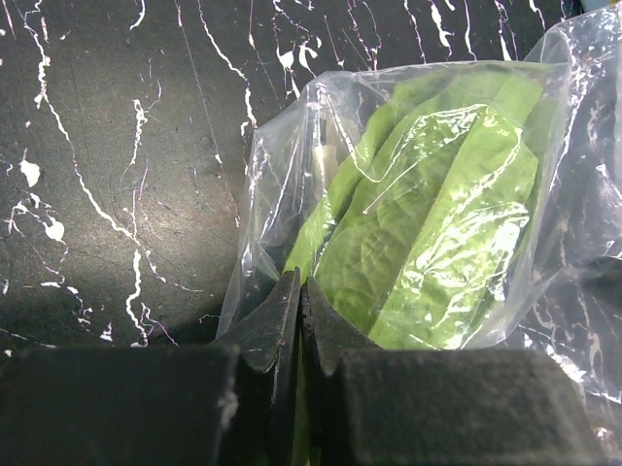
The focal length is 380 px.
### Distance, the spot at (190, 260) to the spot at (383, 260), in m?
~0.078m

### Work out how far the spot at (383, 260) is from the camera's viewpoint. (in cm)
I'd say 14.2cm.

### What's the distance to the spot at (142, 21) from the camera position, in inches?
Approximately 6.2in.

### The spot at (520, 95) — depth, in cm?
17.1cm from the camera.

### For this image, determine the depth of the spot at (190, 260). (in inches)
Approximately 6.2in.

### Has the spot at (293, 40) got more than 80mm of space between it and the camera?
yes

